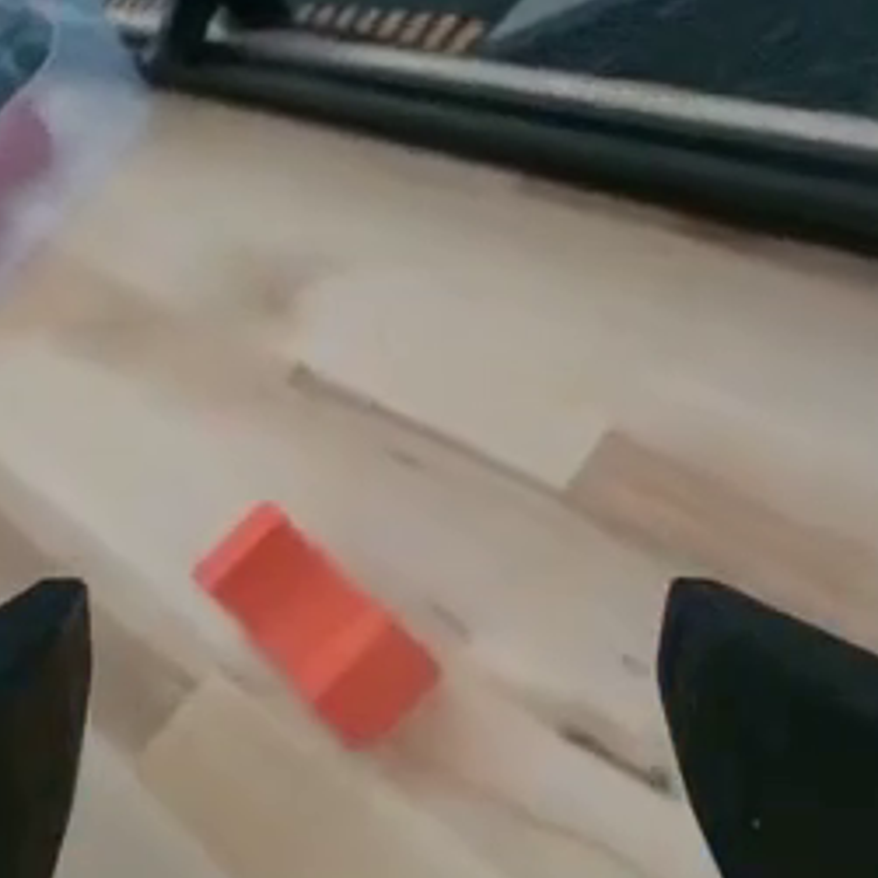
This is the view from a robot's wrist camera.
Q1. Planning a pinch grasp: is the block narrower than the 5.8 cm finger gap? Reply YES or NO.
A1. YES

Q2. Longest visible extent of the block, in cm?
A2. 6.7 cm

